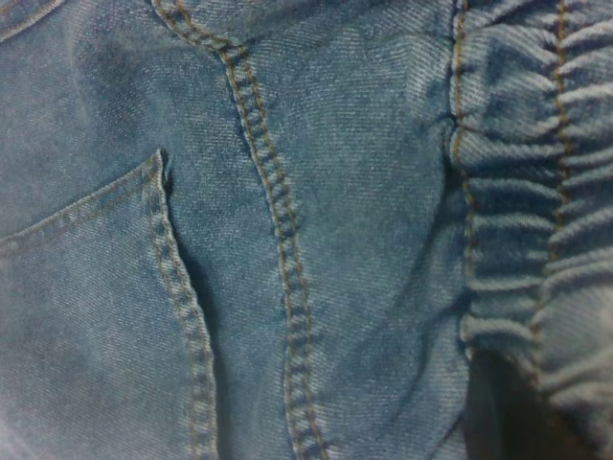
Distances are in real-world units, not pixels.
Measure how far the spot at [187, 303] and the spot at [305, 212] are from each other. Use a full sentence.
Measured point to point, the spot at [187, 303] and the spot at [305, 212] are 5.4 cm apart.
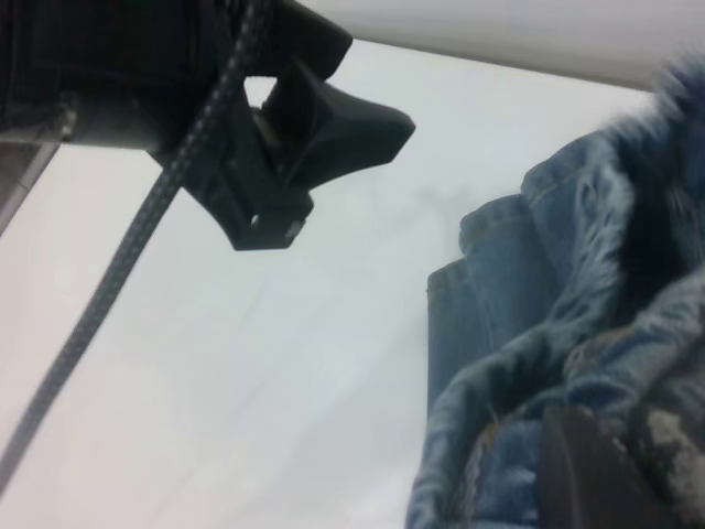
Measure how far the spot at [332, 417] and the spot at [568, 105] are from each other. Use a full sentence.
Measured point to point, the spot at [332, 417] and the spot at [568, 105] are 25.9 cm apart.
